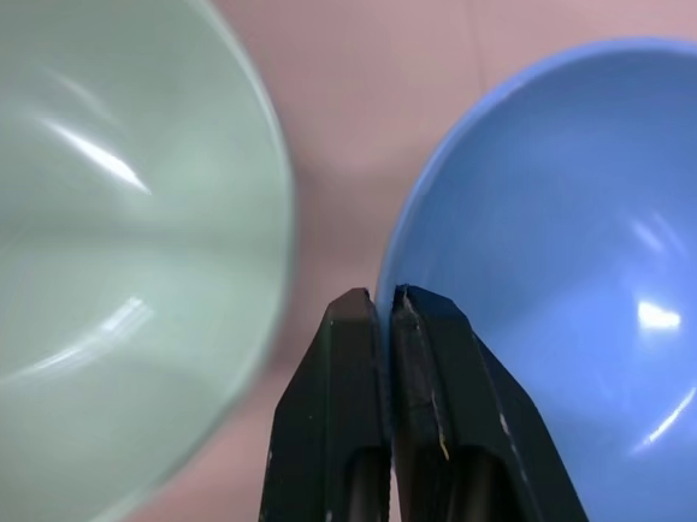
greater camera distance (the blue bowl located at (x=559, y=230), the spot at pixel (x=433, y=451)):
The blue bowl located at (x=559, y=230).
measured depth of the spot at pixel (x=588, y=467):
0.136 m.
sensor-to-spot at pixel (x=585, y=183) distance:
0.126 m.
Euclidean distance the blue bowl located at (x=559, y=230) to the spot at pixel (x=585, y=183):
0.014 m.
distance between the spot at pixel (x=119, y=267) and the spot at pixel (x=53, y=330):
0.025 m.
